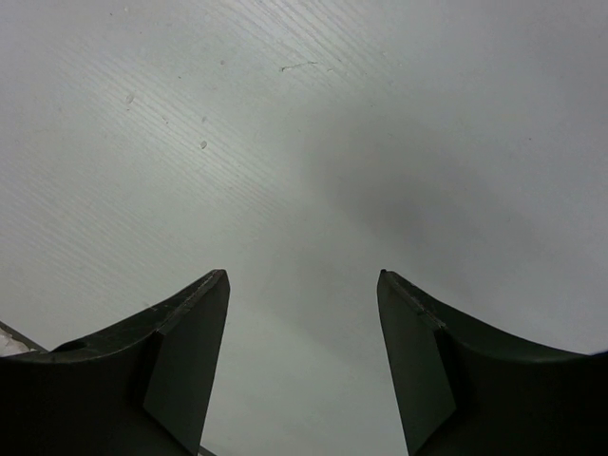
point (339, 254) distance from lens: 25.3 centimetres.
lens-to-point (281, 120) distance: 22.7 centimetres.
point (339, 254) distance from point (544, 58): 16.4 centimetres.
